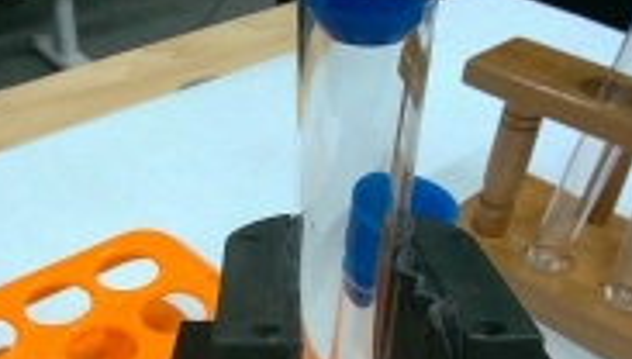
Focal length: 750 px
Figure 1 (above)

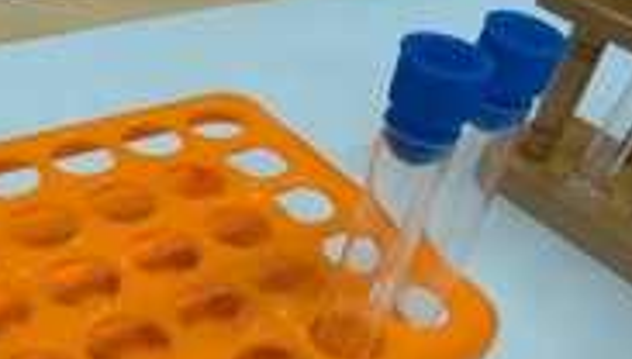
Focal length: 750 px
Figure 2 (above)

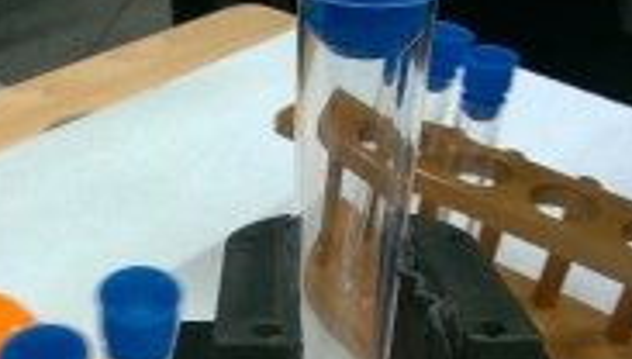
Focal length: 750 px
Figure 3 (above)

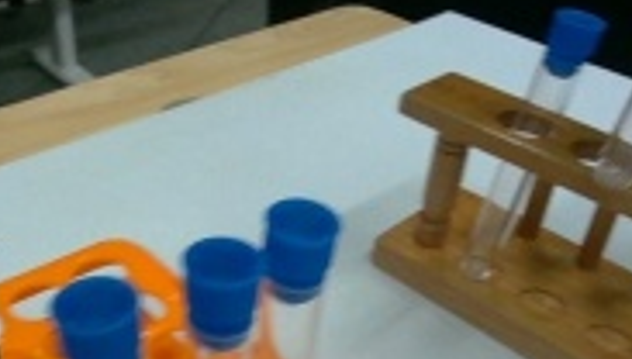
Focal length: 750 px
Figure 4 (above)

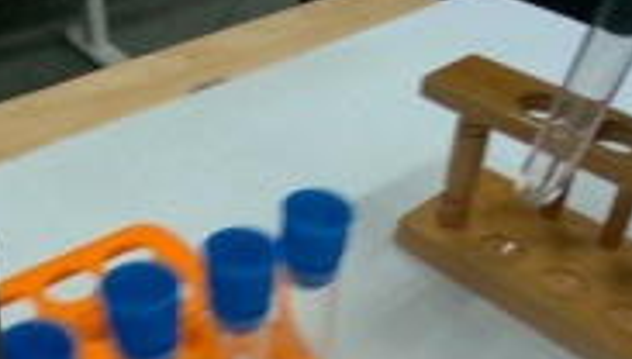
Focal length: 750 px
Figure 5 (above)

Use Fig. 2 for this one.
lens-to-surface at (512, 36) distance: 0.144 m
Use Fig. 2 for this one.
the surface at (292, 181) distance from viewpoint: 0.218 m
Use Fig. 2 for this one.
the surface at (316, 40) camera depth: 0.412 m
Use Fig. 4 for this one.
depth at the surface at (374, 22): 0.649 m
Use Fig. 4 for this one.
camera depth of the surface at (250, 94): 0.476 m
